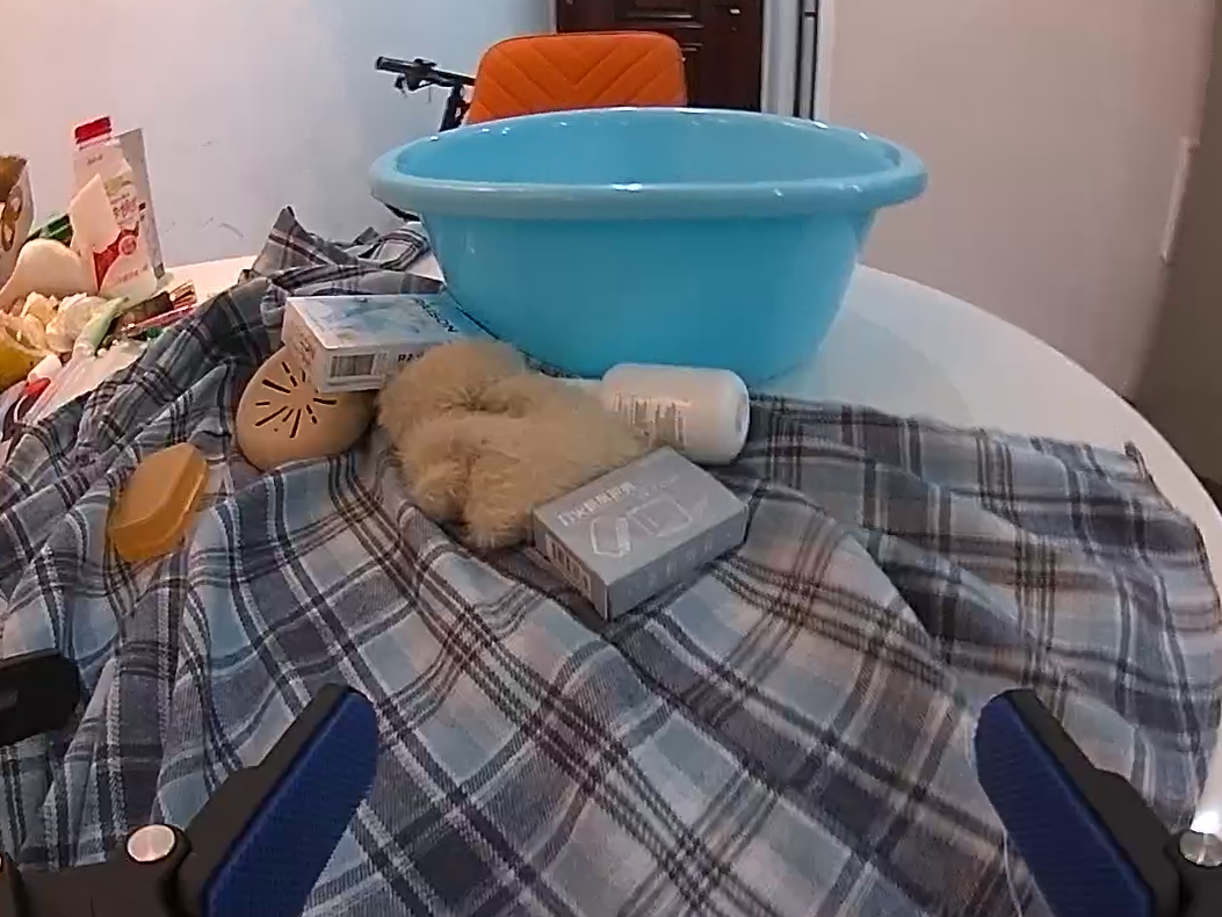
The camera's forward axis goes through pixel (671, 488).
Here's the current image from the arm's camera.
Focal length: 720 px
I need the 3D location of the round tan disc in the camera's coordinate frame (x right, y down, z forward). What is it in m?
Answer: (-0.180, -0.035, 0.309)
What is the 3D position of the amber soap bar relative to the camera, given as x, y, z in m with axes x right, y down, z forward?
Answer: (-0.224, 0.006, 0.253)
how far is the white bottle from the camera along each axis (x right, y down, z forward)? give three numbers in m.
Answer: (0.004, -0.032, 0.286)
